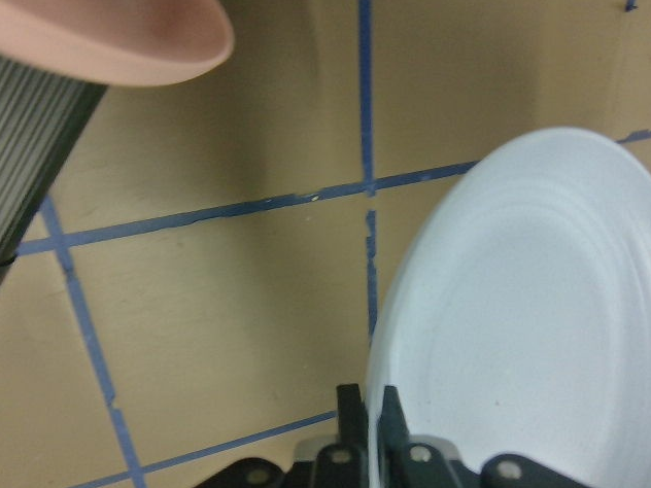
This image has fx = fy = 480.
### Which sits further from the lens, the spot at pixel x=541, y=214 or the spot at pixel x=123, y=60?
the spot at pixel x=541, y=214

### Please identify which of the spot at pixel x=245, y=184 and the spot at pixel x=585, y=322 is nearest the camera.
the spot at pixel x=585, y=322

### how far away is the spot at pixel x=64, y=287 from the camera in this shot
about 0.359 meters

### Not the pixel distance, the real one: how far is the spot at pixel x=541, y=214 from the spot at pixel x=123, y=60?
about 0.166 meters

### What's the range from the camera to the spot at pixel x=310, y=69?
about 0.348 meters

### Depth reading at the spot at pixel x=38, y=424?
about 0.397 meters

